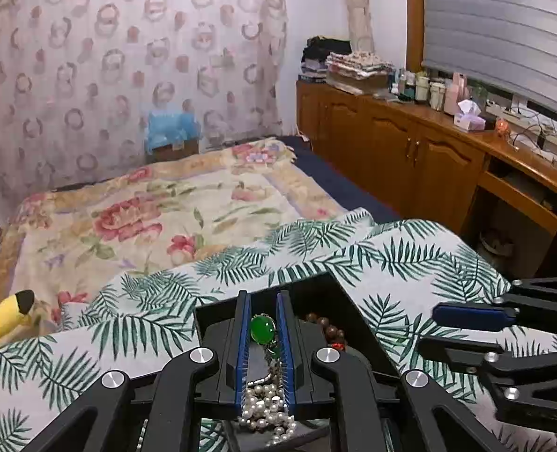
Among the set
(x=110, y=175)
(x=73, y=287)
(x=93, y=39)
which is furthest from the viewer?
(x=110, y=175)

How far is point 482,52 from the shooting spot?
1.094 metres

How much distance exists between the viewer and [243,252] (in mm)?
755

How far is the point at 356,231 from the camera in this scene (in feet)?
1.864

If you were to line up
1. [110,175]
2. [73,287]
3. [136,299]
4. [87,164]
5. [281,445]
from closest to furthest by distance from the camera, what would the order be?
[281,445] → [136,299] → [73,287] → [87,164] → [110,175]

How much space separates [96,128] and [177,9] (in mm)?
964

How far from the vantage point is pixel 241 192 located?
1.073 meters

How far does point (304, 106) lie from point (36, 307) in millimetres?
2082

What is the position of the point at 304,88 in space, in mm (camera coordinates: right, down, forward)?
(203, -1041, 1999)

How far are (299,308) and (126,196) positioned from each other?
1.042 m

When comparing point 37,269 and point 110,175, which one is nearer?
point 37,269

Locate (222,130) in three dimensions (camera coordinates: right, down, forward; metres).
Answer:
(-0.402, -0.695, 1.980)

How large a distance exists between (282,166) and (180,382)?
1.235 metres

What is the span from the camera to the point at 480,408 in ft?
0.602

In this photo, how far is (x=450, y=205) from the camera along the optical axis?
3.925 feet

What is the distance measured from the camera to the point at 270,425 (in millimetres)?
190

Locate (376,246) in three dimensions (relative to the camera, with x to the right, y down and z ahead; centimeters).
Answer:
(13.2, 2.8, 37.3)

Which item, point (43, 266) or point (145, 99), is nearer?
point (43, 266)

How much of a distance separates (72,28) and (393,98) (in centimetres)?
202.4

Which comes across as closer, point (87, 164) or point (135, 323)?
point (135, 323)

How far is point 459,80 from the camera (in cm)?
112.0

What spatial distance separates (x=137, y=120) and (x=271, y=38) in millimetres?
1098

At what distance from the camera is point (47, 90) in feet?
4.047
